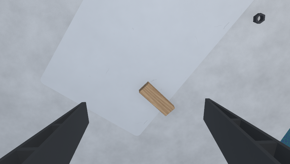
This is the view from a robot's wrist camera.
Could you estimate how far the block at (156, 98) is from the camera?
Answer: Roughly 13.3 in.
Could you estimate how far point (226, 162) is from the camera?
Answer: Roughly 16.9 in.
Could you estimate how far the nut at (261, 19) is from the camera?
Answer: Roughly 11.9 in.
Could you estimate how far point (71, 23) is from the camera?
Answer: Roughly 11.6 in.
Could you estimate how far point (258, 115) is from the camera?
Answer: Roughly 15.0 in.
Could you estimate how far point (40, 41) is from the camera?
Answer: Roughly 12.0 in.
